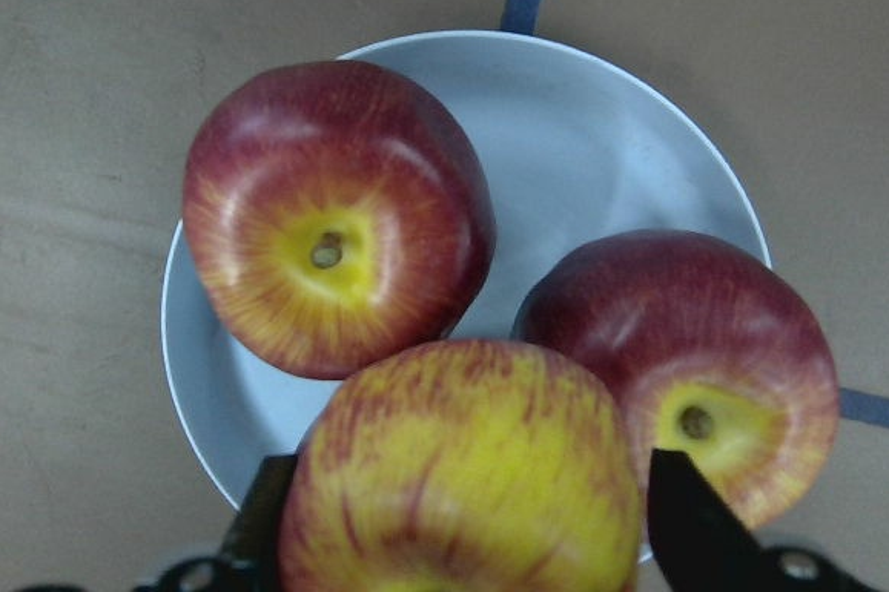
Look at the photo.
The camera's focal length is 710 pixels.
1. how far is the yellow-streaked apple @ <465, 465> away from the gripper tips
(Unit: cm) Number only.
4.9
